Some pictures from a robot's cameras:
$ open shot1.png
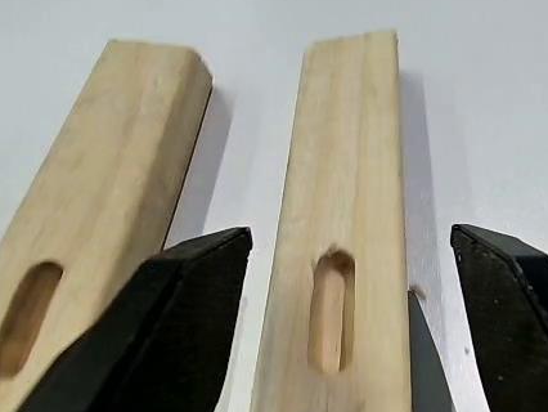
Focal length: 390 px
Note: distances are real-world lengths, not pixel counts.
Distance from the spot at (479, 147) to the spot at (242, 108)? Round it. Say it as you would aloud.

Ten centimetres.

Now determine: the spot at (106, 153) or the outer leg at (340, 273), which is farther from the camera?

The spot at (106, 153).

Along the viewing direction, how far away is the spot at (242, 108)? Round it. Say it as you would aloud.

Eighteen centimetres.

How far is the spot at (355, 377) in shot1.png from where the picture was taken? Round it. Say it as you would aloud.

Nine centimetres.

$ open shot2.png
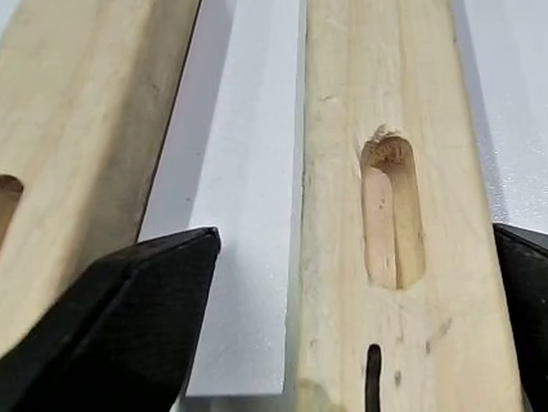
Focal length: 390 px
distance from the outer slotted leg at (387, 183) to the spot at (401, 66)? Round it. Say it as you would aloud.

Three centimetres.

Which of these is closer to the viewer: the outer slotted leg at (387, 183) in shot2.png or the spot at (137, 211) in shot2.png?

The outer slotted leg at (387, 183) in shot2.png.

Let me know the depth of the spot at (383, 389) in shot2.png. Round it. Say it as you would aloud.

Six centimetres.

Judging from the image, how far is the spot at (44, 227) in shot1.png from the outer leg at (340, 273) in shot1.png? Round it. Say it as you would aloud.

Nine centimetres.

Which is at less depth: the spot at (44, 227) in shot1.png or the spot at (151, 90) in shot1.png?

The spot at (44, 227) in shot1.png.

